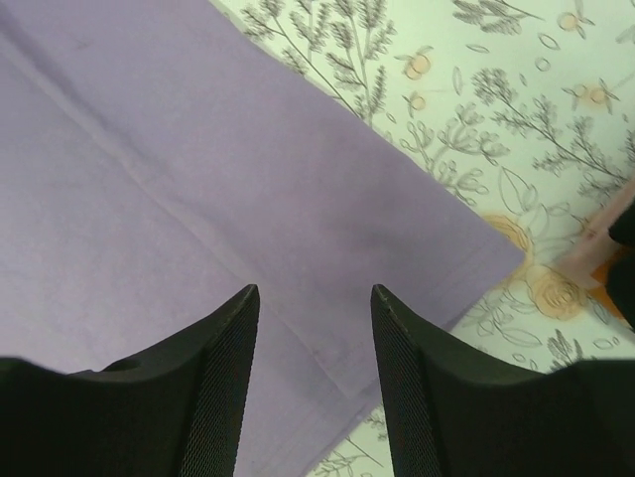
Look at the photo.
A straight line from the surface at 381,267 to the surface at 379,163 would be 5.7 centimetres long.
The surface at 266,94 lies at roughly 22.3 centimetres from the camera.
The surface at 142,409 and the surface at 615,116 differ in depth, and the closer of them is the surface at 142,409.
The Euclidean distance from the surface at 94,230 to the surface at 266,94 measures 14.1 centimetres.
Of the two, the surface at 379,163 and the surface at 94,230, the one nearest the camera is the surface at 379,163.
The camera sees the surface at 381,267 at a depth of 21.5 centimetres.
